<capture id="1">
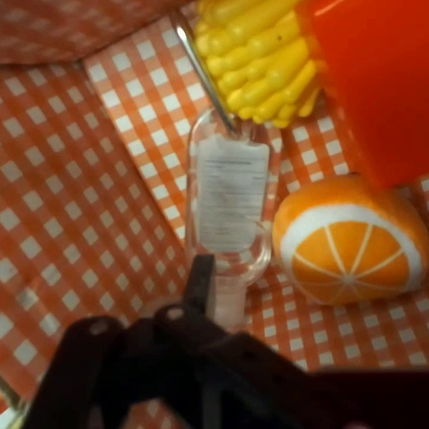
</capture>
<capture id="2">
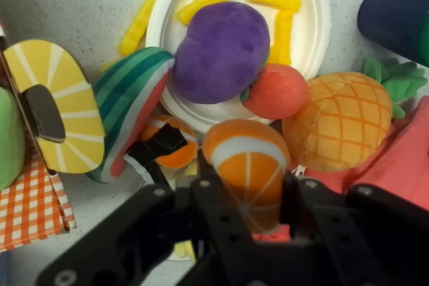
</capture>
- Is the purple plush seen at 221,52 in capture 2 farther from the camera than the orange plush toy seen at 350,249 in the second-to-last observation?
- Yes
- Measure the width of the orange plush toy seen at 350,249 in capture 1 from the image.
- 2.3 in
